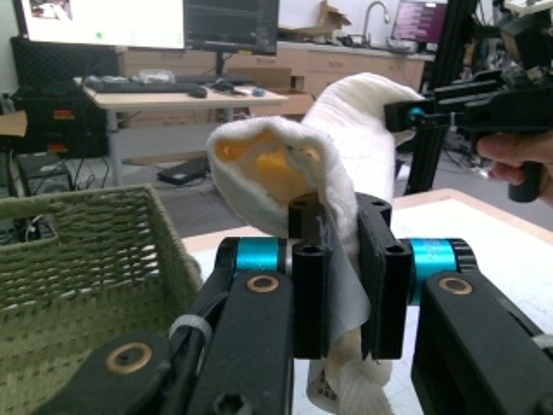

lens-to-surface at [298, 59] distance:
275.2 cm
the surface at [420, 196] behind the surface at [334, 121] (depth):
49.0 cm
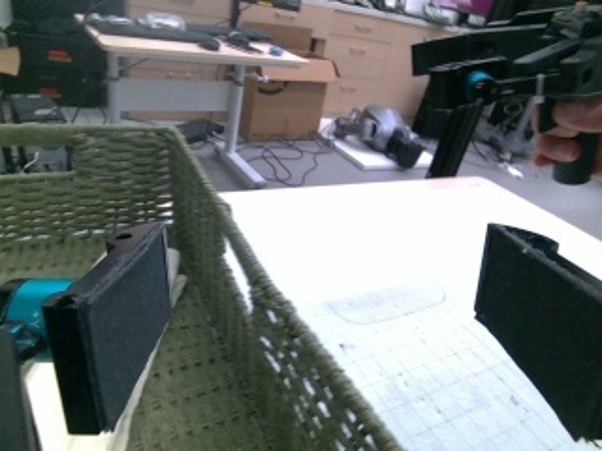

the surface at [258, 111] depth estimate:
247.2 cm
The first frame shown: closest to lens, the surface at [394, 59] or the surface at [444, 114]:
the surface at [444, 114]
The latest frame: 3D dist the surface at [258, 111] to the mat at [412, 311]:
223.1 cm
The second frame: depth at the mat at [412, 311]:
41.5 cm
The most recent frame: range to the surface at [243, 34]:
177.0 cm
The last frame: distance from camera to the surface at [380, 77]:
314.2 cm
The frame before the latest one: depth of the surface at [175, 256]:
30.5 cm
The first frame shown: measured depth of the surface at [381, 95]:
31.1 cm
